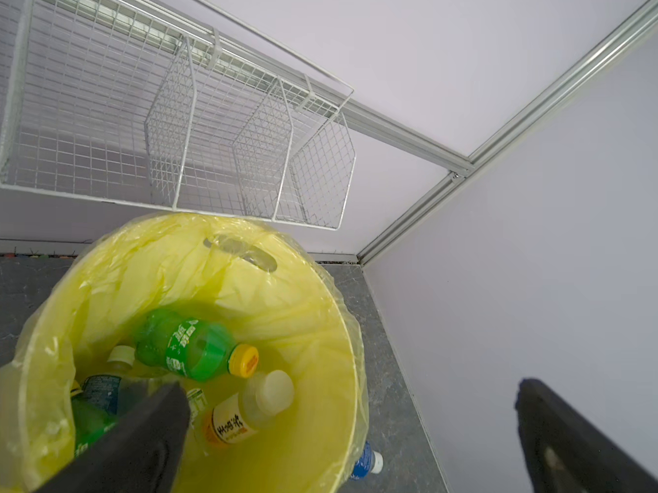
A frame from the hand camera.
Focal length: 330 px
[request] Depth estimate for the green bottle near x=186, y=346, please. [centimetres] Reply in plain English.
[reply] The green bottle near x=186, y=346 lies at roughly 36.8 cm from the camera.
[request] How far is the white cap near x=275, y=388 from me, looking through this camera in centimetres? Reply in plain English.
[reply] The camera is separated from the white cap near x=275, y=388 by 37.0 cm.
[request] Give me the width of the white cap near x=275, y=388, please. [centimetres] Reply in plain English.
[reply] Side to side, the width of the white cap near x=275, y=388 is about 4.3 cm.
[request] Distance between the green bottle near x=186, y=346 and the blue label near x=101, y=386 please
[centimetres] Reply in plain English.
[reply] The green bottle near x=186, y=346 and the blue label near x=101, y=386 sit about 12.2 cm from each other.
